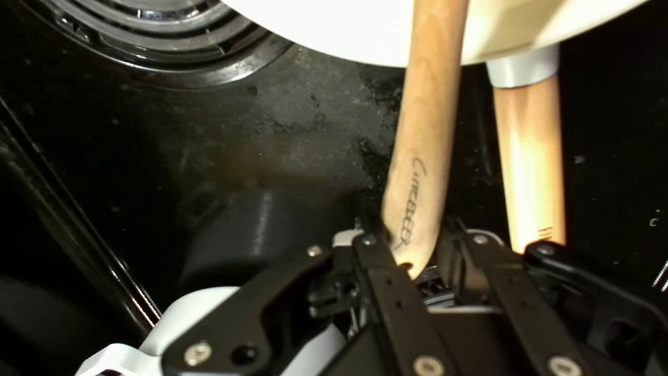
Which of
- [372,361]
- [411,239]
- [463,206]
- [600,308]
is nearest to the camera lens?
[372,361]

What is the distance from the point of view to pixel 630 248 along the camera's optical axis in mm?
320

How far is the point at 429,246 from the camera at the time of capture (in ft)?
0.486

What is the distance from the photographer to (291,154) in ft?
0.975

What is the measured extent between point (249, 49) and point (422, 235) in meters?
0.169

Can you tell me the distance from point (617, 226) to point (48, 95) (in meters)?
0.449

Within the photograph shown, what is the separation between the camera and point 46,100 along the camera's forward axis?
0.936 feet

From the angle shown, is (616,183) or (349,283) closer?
(349,283)

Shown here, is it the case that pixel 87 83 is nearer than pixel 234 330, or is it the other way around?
pixel 234 330

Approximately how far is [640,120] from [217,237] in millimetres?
347

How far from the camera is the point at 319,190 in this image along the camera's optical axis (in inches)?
12.52

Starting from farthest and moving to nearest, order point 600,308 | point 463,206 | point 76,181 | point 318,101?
1. point 76,181
2. point 463,206
3. point 318,101
4. point 600,308

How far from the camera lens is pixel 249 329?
0.289 feet

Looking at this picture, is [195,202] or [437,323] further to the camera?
[195,202]

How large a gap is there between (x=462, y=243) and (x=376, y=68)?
0.495 ft

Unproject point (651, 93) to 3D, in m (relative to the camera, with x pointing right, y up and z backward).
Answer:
(0.195, 0.059, -0.238)

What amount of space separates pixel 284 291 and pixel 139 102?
239 mm

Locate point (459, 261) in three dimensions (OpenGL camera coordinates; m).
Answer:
(0.043, -0.026, -0.135)

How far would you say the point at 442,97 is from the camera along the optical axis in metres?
0.135

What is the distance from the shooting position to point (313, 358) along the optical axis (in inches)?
13.80

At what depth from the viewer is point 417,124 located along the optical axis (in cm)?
13.8

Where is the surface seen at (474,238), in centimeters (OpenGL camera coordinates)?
(4.7, -1.7, -13.1)

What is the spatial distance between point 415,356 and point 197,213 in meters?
0.313
